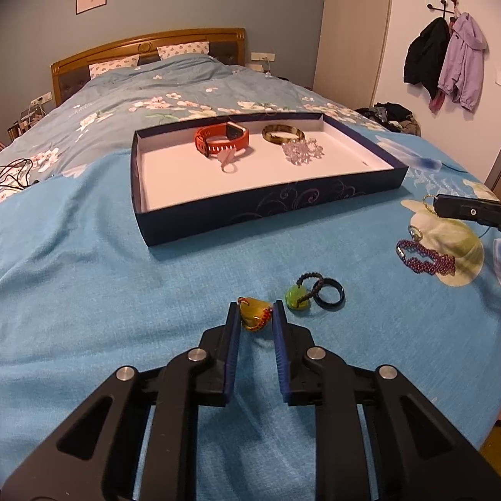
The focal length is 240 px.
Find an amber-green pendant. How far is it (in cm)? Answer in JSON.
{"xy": [295, 293], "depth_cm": 14.2}
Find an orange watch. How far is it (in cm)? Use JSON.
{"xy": [214, 147], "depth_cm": 25.0}
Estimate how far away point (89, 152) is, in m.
0.39
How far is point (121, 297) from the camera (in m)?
0.14
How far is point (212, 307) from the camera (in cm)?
13.9
